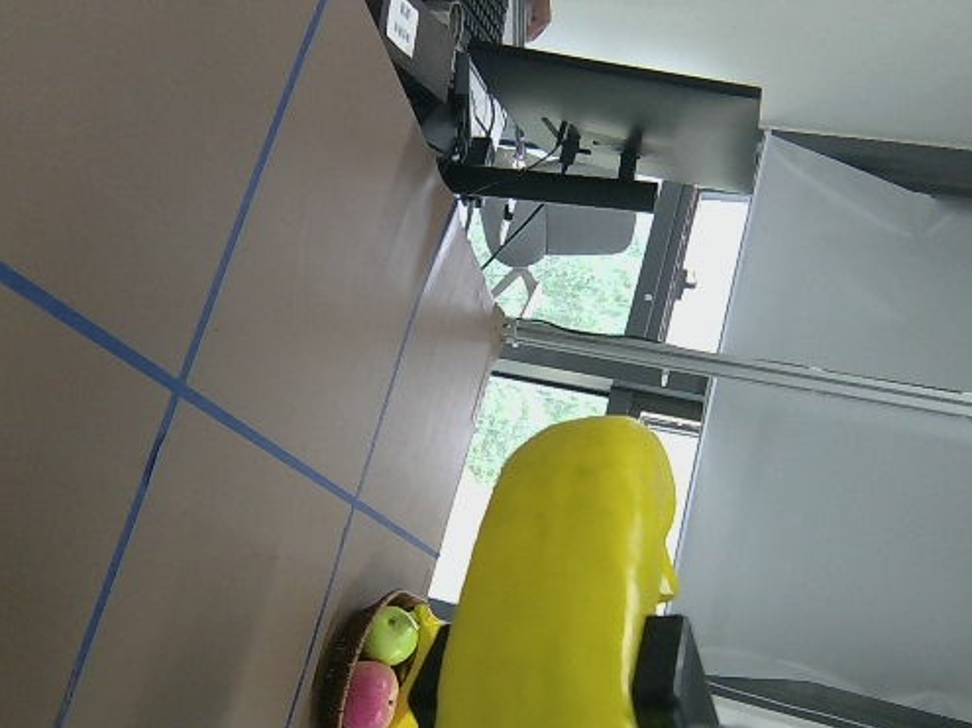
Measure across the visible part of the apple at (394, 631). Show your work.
Real size ≈ 6.8 cm
Edge pixels: (384, 663), (402, 609)
Size in pixels = √((402 − 384)² + (663 − 609)²) = 57 px
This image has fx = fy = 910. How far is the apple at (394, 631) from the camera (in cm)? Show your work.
Depth = focal length × real size ÷ size in pixels = 910 × 6.8 ÷ 57 = 108.6 cm
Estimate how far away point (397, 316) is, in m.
1.052
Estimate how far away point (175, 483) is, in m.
0.694
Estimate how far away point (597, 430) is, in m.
0.208
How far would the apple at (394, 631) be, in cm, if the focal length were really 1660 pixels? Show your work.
Depth = focal length × real size ÷ size in pixels = 1660 × 6.8 ÷ 57 = 198.0 cm
